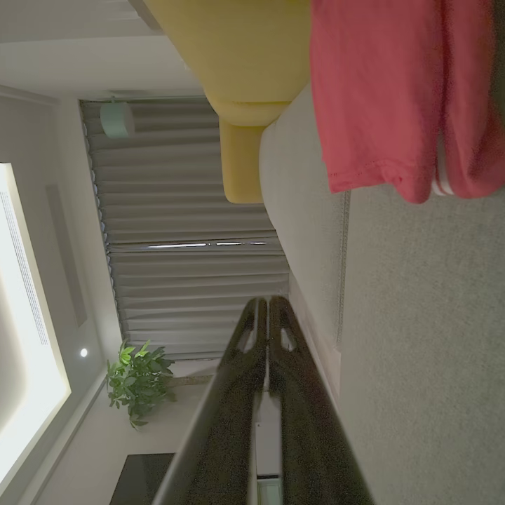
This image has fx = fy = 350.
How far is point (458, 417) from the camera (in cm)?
18.2
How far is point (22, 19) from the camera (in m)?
1.445
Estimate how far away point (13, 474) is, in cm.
249.6
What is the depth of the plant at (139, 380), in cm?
345.0
